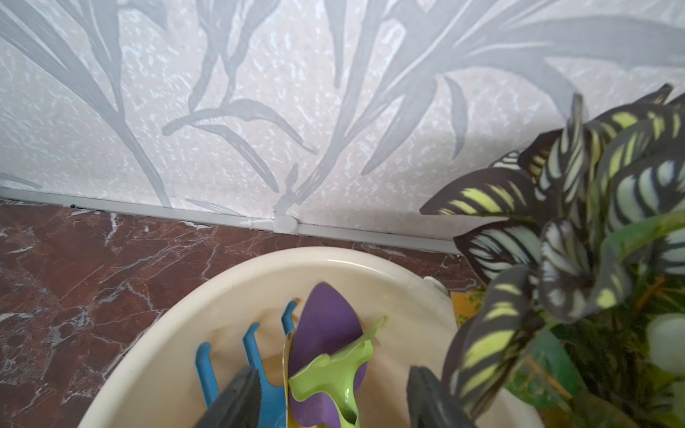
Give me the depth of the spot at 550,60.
approximately 27 cm
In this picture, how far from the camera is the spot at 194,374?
approximately 17 cm
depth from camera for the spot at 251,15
approximately 27 cm
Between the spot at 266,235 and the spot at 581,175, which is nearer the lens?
the spot at 581,175
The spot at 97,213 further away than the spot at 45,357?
yes
